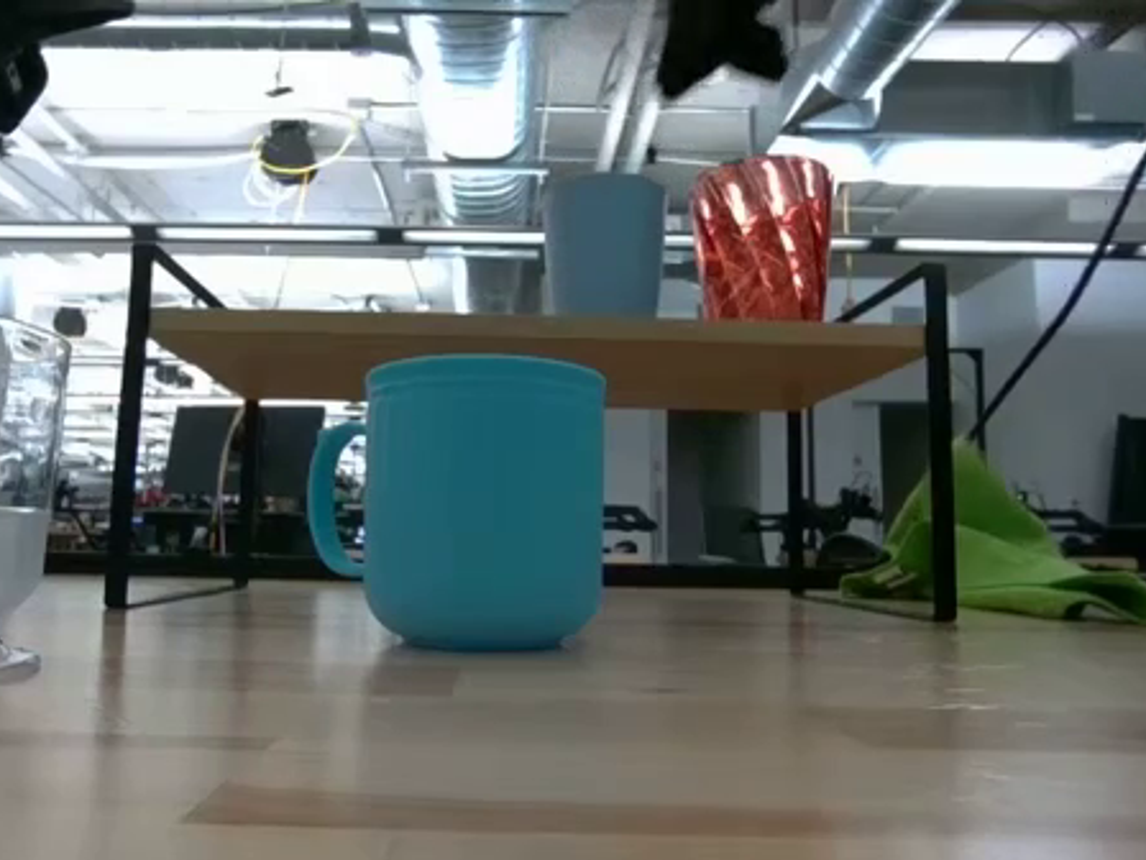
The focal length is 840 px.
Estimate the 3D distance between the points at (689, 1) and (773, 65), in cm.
9.9
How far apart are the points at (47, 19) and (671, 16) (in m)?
0.369
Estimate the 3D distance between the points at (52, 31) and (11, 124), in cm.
6.9
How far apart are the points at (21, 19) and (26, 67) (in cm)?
8.6
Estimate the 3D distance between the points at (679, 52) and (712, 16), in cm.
2.8
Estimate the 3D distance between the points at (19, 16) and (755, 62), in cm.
49.0
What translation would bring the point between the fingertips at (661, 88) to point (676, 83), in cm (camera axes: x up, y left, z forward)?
0.5, -1.1, 0.3
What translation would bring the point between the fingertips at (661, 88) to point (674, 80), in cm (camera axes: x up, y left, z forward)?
0.7, -1.0, 0.4
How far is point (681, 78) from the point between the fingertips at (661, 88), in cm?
1.7
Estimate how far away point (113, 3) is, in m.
0.432
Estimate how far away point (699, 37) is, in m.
0.536
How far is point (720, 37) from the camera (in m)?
0.564
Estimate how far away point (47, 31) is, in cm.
43.0
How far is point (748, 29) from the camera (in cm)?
55.8
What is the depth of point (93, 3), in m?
0.430
